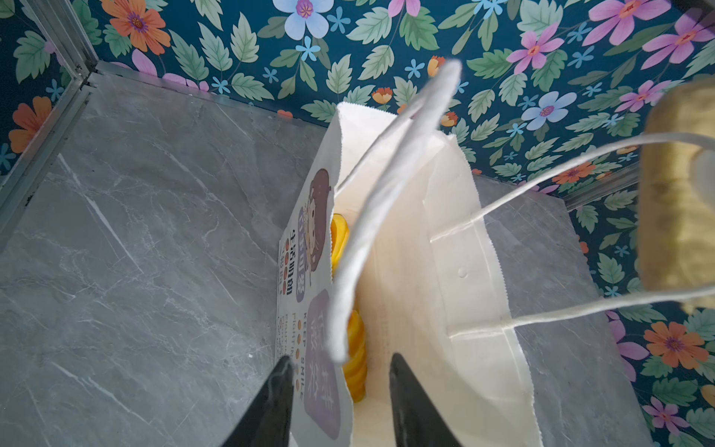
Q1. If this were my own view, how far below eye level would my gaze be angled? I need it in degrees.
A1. Approximately 57 deg

